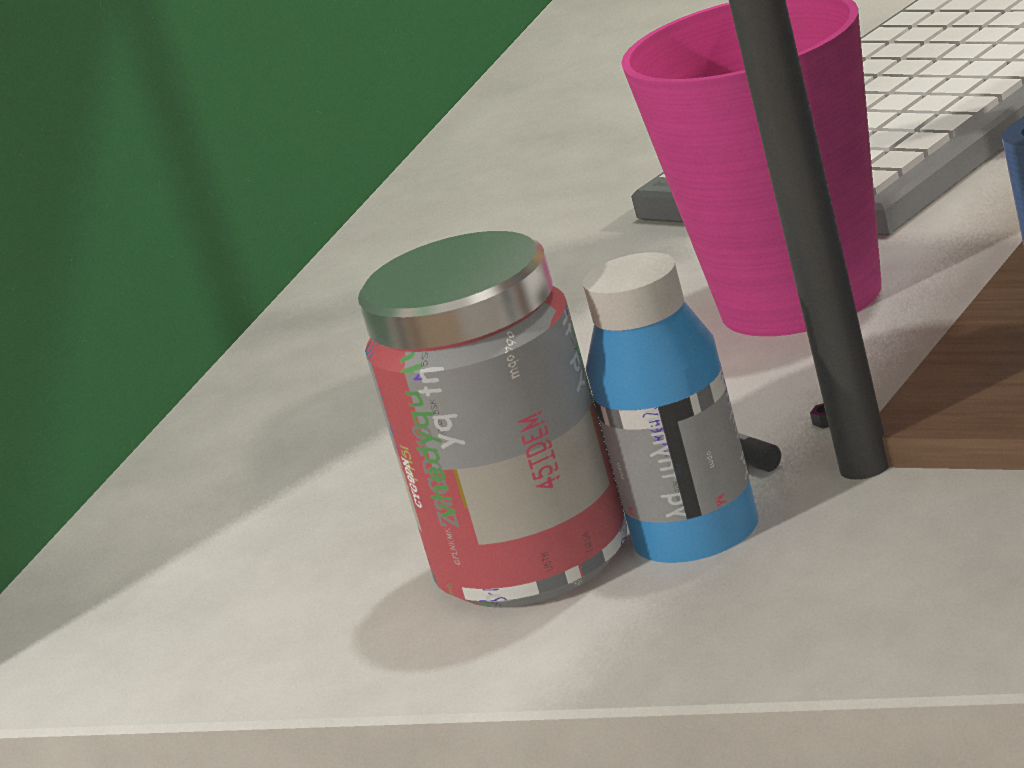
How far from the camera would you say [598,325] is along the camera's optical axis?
0.914m

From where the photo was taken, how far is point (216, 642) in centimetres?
96.6

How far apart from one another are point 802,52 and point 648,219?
206 mm

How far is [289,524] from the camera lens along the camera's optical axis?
3.402 ft

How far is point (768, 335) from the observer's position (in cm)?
107.9

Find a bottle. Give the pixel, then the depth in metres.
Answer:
(665,413), 0.911 metres

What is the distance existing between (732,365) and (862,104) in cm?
10.7

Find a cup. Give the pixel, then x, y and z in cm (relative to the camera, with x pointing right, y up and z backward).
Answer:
[732,160], at (7.9, 8.0, -104.0)

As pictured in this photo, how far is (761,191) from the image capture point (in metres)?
1.045

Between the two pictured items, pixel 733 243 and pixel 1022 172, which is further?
pixel 733 243

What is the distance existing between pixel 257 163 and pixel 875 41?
287 mm

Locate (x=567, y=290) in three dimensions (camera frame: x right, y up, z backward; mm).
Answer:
(23, 38, -1173)

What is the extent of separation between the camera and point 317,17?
130.9 cm

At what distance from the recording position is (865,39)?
4.302 feet

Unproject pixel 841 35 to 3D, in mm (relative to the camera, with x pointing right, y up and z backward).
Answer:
(118, 125, -1034)

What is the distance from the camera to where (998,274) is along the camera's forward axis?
1.049 m

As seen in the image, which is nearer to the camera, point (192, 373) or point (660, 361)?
point (660, 361)

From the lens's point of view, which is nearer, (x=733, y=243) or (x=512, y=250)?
(x=512, y=250)

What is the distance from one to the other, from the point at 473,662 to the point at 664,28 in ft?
0.974
